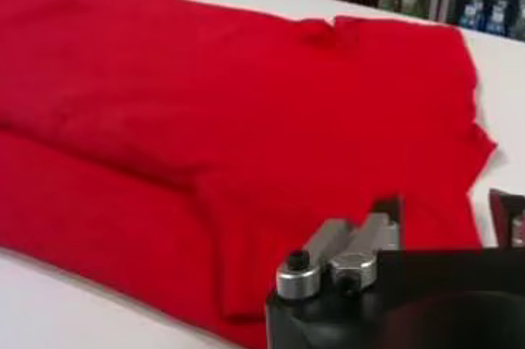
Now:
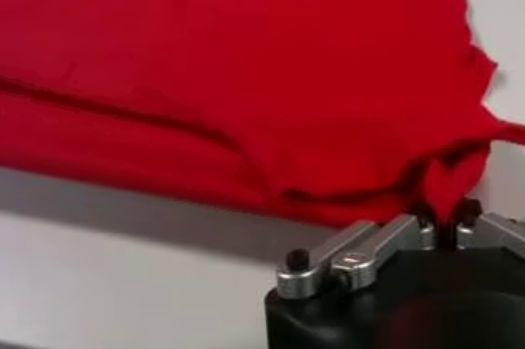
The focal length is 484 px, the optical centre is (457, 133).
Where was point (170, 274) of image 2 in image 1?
out of view
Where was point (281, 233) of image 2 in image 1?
out of view
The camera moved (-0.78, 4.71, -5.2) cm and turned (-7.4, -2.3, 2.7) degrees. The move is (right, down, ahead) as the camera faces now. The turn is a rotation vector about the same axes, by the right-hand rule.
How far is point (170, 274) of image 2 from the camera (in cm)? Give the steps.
Match in image 1: out of view, so can't triangulate
Depth ≈ 21.5 cm
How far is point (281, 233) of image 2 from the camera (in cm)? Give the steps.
Match in image 1: out of view, so can't triangulate
Depth ≈ 23.9 cm
